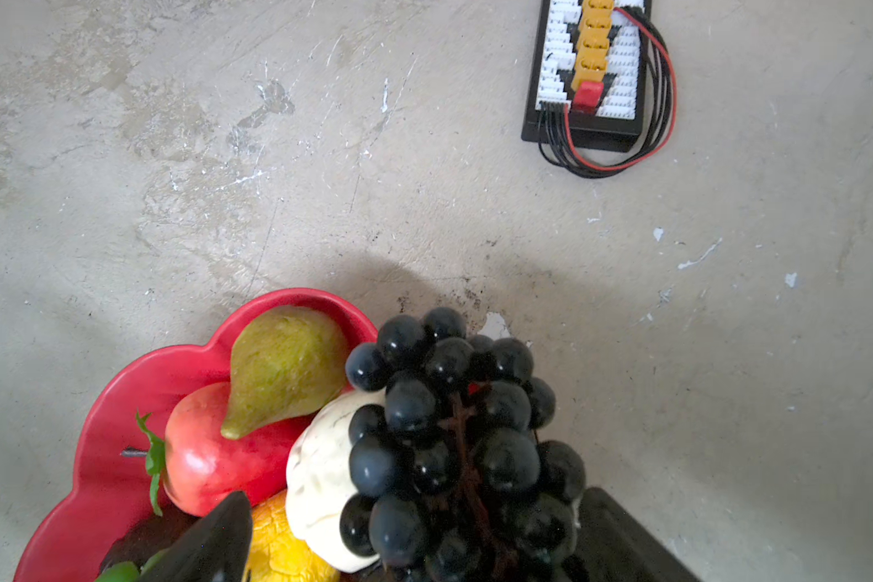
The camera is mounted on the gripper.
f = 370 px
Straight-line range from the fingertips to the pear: 8.6 cm.
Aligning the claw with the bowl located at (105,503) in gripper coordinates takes 14.9 cm left and 7.8 cm down.
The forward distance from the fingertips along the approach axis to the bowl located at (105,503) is 6.2 cm.
